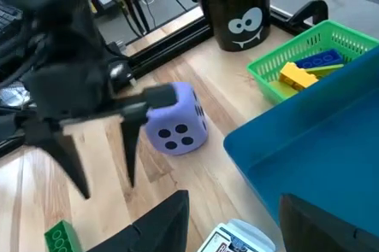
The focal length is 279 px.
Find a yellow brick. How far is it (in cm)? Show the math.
Position in the image: (298, 77)
Endpoints: (292, 87), (302, 69)
Span in pixels = √((302 - 292)² + (87 - 69)²) = 21 px
Real span ≈ 2.8 cm
Distance = focal length · real span / span in pixels = 279 · 2.8 / 21 = 37.2 cm
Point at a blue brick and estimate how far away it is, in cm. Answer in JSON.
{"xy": [317, 59], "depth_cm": 42.5}
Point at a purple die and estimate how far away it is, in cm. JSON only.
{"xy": [175, 129], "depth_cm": 38.4}
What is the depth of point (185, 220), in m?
0.096
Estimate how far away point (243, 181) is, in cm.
36.4
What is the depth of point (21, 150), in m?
0.583
